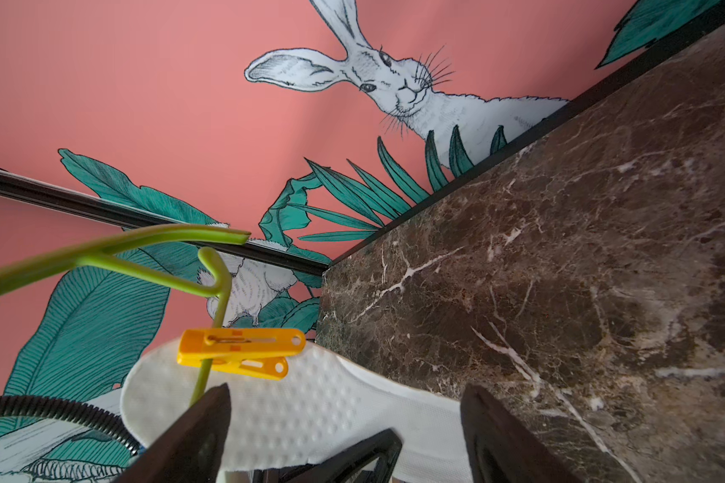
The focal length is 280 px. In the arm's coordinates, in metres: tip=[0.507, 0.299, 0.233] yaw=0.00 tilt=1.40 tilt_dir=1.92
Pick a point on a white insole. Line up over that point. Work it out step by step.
White insole: at (302, 416)
Where the gripper would land: (661, 448)
Offset right in the picture ~ -0.077 m
Offset up in the picture ~ 0.009 m
Picture right, in the arm's axes = (cos(yaw), sin(yaw)) = (cos(0.00), sin(0.00)) = (1.000, 0.000)
Picture up, in the arm's axes = (-sin(yaw), cos(yaw)) = (0.000, 1.000)
Move = offset right * picture right + offset up * picture up = -0.077 * (1.000, 0.000) + 0.009 * (0.000, 1.000) = (-0.077, 0.009) m
Goal = tip + move = (0.507, 0.299) + (-0.077, 0.009) = (0.430, 0.308) m
Length of the move = sqrt((-0.077)**2 + 0.009**2) = 0.078 m
Lined up before moving (within 0.02 m)? 0.078 >= 0.02, so no
